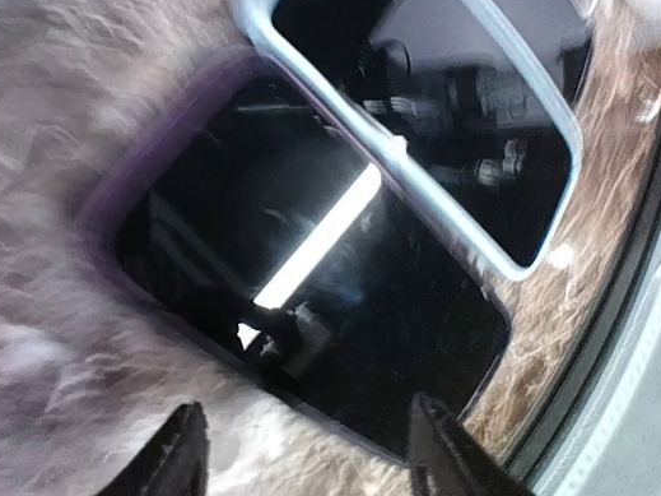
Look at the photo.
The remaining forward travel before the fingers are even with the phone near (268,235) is 50 millimeters.
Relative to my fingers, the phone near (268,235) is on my left.
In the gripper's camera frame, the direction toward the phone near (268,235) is up.
